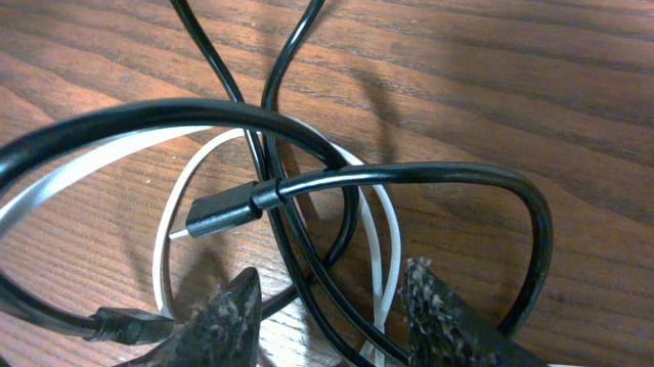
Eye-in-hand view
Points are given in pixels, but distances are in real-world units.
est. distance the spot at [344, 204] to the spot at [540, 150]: 67 mm.
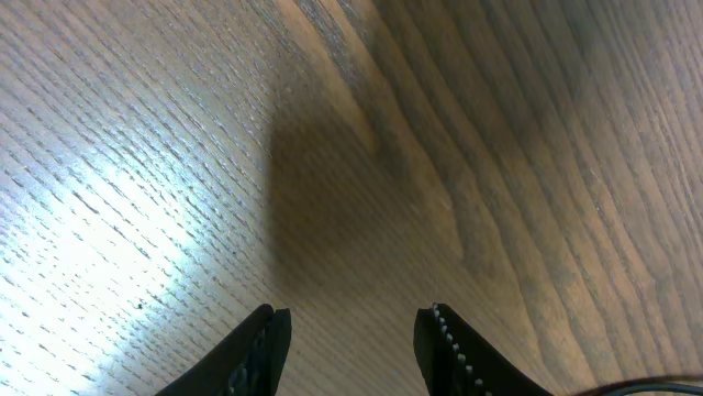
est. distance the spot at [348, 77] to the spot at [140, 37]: 63 mm.
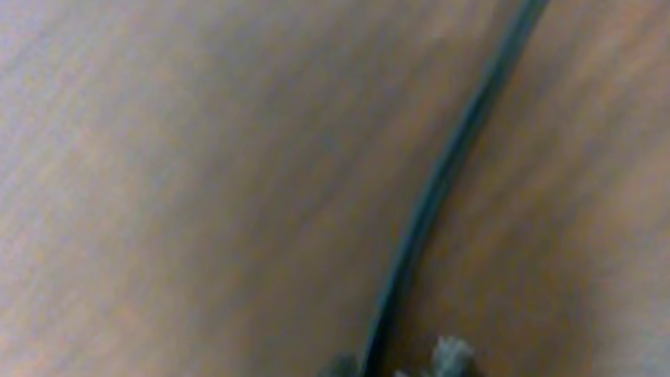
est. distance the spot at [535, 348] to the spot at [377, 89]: 59 mm.
